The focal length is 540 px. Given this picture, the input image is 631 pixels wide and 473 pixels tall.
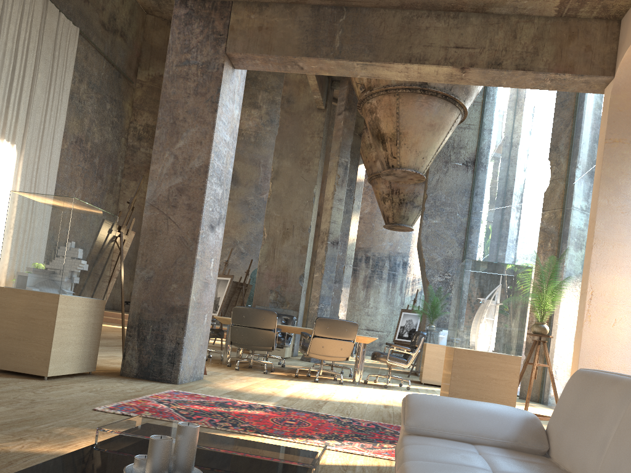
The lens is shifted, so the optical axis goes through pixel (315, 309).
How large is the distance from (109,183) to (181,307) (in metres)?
16.0

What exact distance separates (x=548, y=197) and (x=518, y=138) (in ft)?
65.6

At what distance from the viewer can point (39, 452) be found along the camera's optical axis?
97.5 inches

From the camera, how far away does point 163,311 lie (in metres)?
5.34

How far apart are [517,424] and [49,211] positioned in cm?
4858

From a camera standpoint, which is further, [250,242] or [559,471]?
[250,242]

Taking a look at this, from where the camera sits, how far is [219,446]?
6.72 ft

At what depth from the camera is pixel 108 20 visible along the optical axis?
18012 mm

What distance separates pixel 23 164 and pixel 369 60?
12.7 meters

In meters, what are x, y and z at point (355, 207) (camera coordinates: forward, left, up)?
(16.05, -1.18, 3.04)

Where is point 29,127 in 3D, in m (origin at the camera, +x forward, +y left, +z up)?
(14.76, 7.80, 4.96)

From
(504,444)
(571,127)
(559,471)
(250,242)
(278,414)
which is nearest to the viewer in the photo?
(559,471)

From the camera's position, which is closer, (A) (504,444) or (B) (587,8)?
(A) (504,444)

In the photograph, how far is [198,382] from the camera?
568cm

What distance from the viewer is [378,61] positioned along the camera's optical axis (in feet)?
16.9

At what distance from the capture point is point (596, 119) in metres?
22.2

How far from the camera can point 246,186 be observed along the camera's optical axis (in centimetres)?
1941

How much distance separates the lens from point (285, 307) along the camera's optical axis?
40.3ft

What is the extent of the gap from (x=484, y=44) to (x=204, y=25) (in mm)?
2738

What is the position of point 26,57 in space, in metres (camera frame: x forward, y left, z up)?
(14.32, 7.65, 6.67)

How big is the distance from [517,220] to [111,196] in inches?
730

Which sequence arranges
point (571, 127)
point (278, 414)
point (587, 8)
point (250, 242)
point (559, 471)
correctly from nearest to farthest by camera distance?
point (559, 471) → point (278, 414) → point (587, 8) → point (571, 127) → point (250, 242)

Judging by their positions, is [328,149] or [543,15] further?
[328,149]
